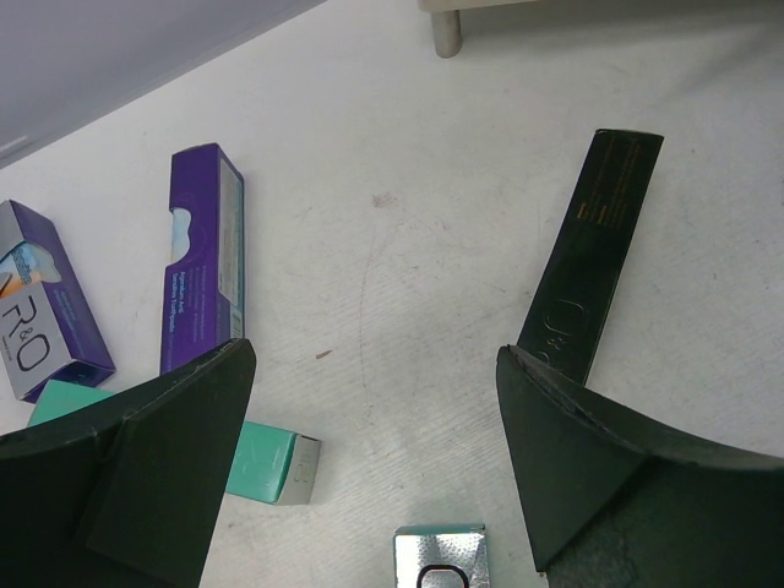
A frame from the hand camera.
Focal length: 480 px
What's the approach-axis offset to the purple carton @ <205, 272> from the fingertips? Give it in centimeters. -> Still 13.8 cm.
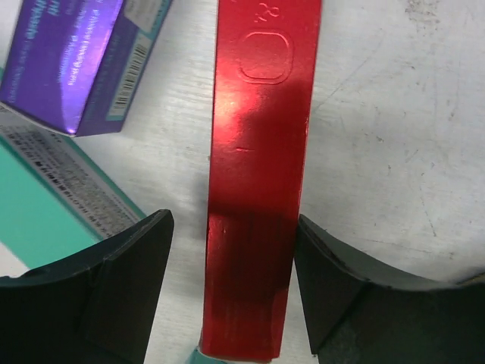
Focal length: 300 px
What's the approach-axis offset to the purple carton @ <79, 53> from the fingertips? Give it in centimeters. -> Still 3.7 cm.
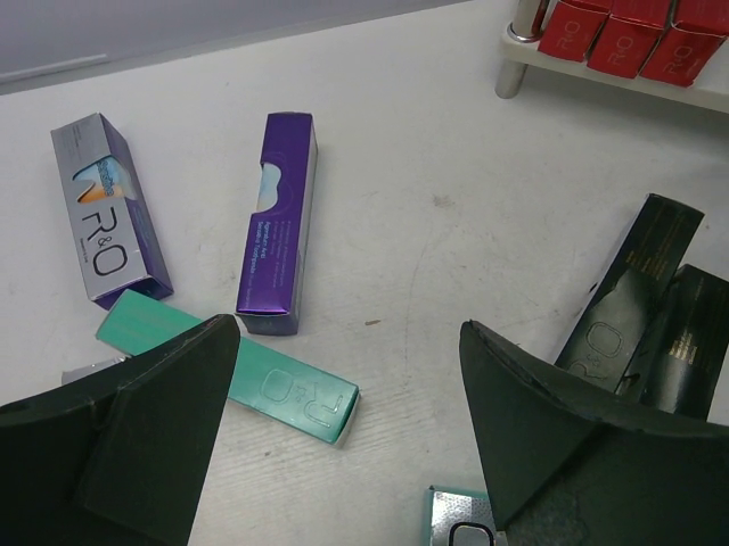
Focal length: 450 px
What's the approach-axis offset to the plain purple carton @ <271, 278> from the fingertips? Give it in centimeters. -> Still 12.2 cm.
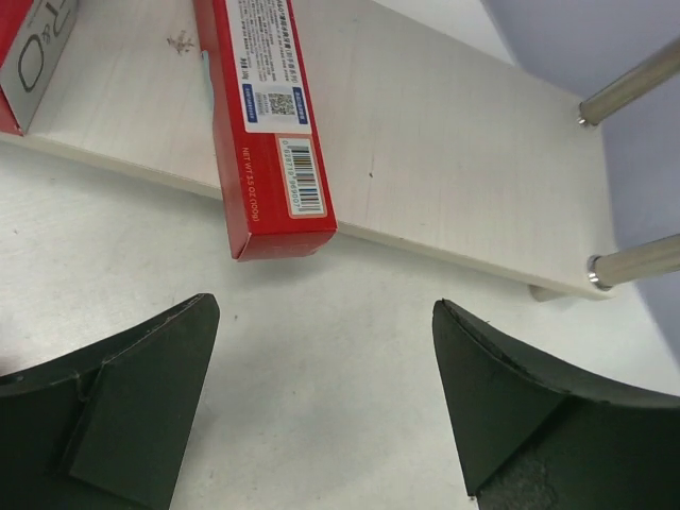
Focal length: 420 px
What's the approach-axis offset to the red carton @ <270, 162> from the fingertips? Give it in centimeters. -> Still 9.1 cm.
